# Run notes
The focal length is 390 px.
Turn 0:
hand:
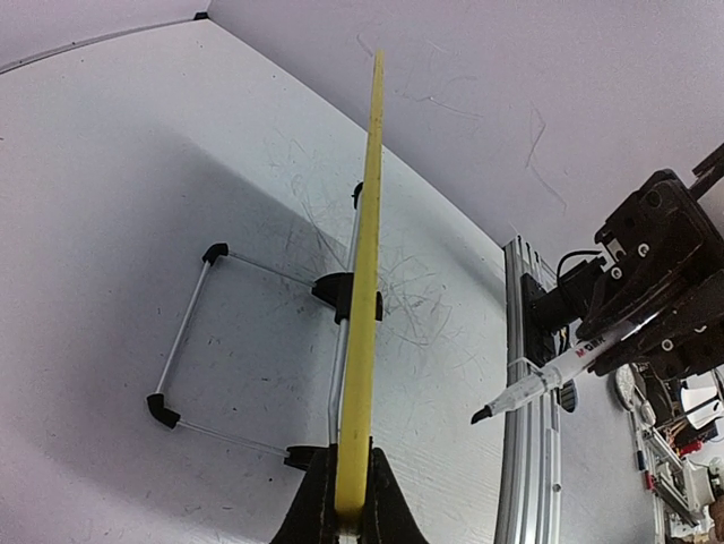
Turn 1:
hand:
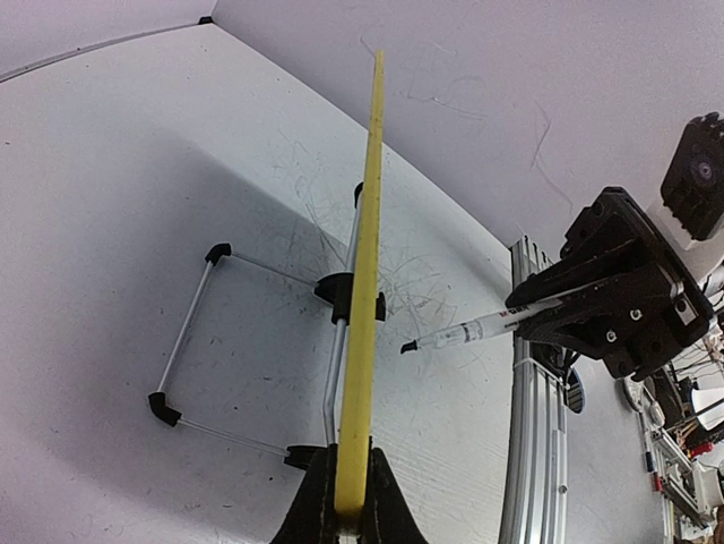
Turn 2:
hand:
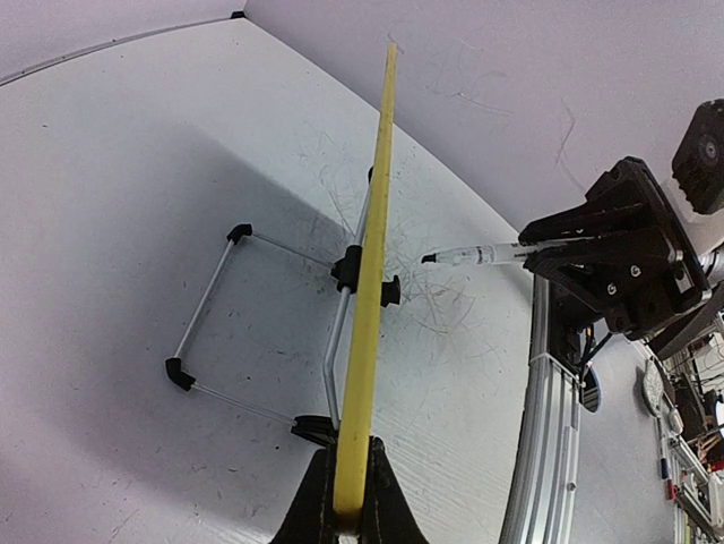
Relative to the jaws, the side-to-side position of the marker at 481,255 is 63 mm to the right.
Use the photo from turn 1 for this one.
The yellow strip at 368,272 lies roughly 50 mm from the fingertips.
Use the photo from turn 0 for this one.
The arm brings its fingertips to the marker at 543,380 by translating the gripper 64 mm to the right, 3 mm up and 25 mm forward.
